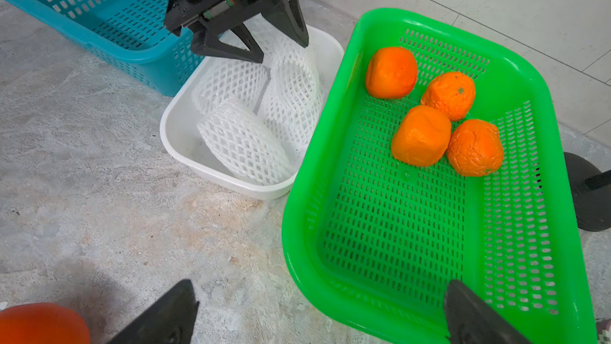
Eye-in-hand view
Quick check: the bare orange near (449, 95) or the green basket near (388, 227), which is closer to the claw?
[A] the bare orange [B] the green basket
Answer:
B
